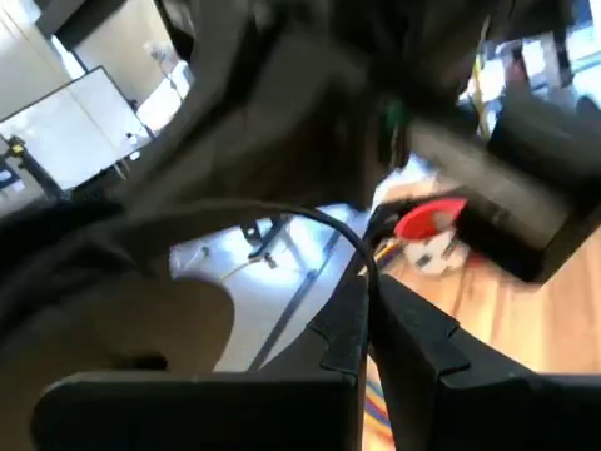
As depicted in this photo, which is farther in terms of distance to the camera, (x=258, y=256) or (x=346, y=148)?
(x=258, y=256)

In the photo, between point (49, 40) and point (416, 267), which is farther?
point (49, 40)

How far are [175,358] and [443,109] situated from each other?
100 mm

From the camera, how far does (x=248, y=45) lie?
12.0 centimetres

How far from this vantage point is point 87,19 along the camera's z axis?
3758 mm

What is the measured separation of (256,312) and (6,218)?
221.2 cm

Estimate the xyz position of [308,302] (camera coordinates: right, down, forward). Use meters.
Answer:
(0.044, 0.396, 2.078)

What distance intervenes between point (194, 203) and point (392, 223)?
51.5cm

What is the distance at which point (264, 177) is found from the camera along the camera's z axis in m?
0.118

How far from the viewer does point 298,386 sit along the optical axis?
3.4 centimetres

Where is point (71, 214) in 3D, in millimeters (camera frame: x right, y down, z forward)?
(-54, -2, 98)

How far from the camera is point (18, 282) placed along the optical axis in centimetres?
8.9

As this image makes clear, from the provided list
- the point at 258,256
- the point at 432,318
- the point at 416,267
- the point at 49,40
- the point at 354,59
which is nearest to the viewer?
the point at 432,318

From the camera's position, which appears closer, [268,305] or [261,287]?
[268,305]

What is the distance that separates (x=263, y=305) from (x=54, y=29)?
3460 millimetres

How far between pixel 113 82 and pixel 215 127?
4.466 metres

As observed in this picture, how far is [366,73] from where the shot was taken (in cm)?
10.3

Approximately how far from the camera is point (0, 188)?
2.637 meters

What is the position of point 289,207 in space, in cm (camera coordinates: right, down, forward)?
(-0.3, -0.5, 12.4)

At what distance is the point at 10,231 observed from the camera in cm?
9.0

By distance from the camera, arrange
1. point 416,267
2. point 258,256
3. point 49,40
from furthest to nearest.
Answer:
point 49,40
point 258,256
point 416,267

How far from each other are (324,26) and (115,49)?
4374mm

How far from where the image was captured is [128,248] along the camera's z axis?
0.341 feet
